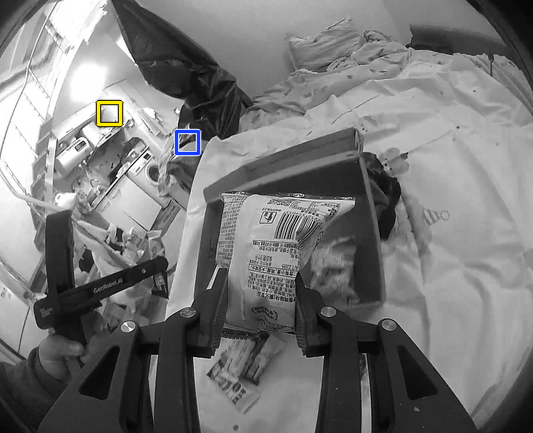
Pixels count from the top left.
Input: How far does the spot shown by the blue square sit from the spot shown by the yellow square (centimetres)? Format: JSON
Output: {"value_cm": 295.3}
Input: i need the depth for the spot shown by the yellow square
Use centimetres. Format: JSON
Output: {"value_cm": 224.2}
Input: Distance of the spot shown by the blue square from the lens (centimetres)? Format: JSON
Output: {"value_cm": 67.9}
